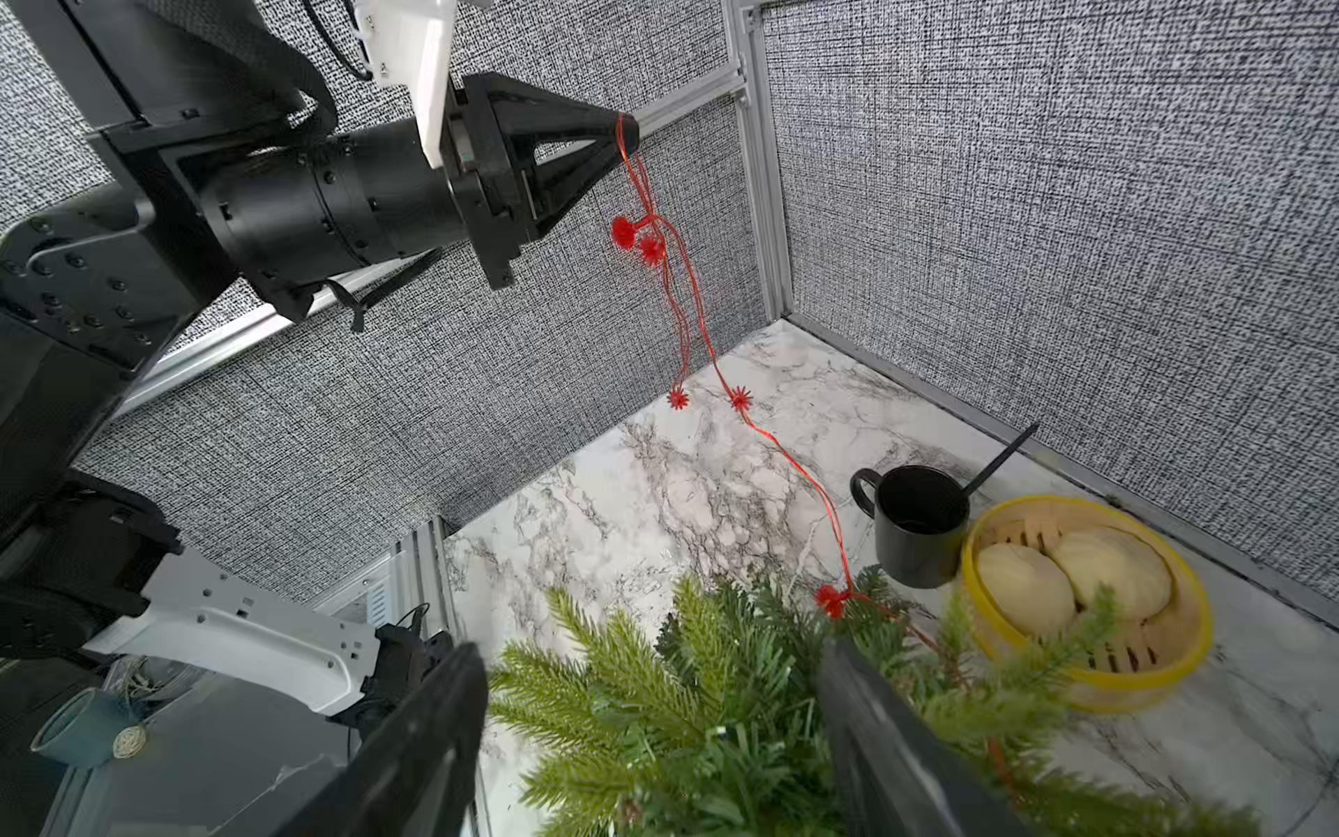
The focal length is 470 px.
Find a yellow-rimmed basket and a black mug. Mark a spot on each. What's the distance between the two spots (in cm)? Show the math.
Yellow-rimmed basket: at (1155, 652), depth ≈ 38.7 cm
Black mug: at (918, 507), depth ≈ 50.3 cm
Gap in the image plane ≈ 15.7 cm
Depth gap = 50.3 - 38.7 = 11.6 cm
Straight-line distance = sqrt(gap in the image plane^2 + depth gap^2) = sqrt(15.7^2 + 11.6^2) = 19.5 cm
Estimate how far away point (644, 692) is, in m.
0.219
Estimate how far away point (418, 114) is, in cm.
19.7
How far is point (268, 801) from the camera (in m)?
0.560
